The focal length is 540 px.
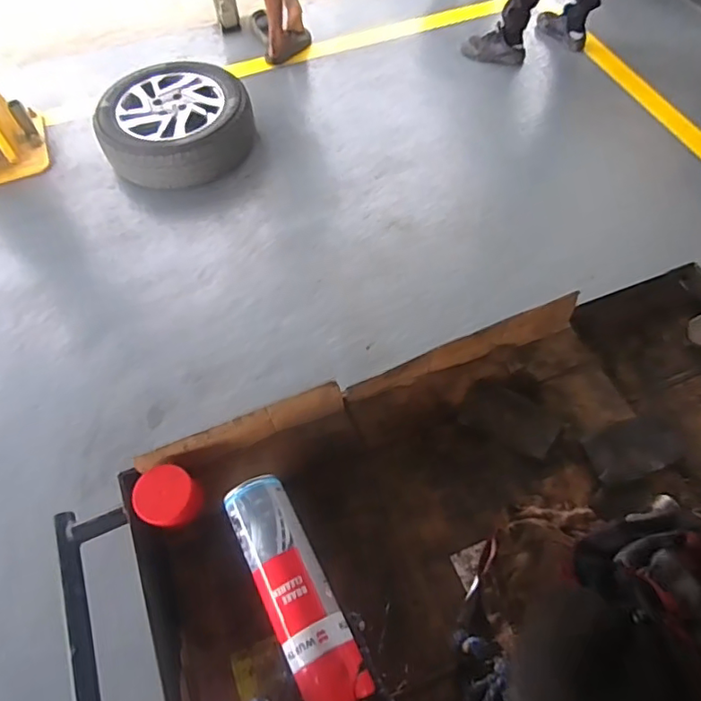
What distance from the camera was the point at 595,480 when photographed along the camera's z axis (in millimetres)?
632

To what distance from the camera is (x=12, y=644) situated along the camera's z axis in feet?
4.297

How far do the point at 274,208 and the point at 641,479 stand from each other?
189.4cm

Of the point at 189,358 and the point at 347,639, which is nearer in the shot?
the point at 347,639

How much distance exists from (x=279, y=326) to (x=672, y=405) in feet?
4.047

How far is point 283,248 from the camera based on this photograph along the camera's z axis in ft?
6.723

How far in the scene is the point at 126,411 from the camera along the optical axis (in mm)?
1644

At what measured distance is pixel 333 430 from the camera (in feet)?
2.229

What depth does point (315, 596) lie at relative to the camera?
20.89 inches

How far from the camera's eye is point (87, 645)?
0.572m

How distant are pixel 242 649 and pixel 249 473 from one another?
190 millimetres

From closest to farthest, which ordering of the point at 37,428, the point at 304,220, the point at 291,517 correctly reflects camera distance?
the point at 291,517, the point at 37,428, the point at 304,220

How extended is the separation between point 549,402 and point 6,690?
56.01 inches

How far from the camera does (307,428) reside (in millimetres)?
686

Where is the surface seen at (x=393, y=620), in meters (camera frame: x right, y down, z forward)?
(0.046, 0.285, 0.561)

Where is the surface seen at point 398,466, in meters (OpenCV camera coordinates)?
(0.058, 0.140, 0.646)

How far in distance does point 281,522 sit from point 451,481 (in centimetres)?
20.6

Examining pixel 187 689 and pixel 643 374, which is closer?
pixel 187 689

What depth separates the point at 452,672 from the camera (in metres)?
0.539

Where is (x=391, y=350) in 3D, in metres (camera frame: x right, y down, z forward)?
(0.137, -0.001, 1.816)

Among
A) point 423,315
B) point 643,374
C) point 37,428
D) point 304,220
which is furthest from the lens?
point 304,220

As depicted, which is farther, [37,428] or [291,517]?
[37,428]

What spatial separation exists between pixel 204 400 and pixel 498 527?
48.19 inches
